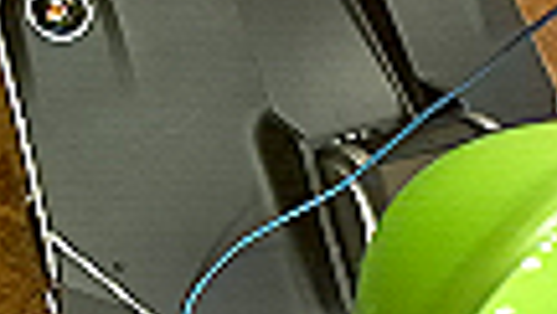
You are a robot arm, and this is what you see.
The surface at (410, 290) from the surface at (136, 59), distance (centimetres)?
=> 39.5 centimetres
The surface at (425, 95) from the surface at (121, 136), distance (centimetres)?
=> 35.8 centimetres
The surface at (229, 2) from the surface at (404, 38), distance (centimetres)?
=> 22.1 centimetres
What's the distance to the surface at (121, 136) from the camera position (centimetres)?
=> 42.8 centimetres
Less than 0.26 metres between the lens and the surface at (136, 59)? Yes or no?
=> no
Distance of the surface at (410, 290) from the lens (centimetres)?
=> 11.5 centimetres
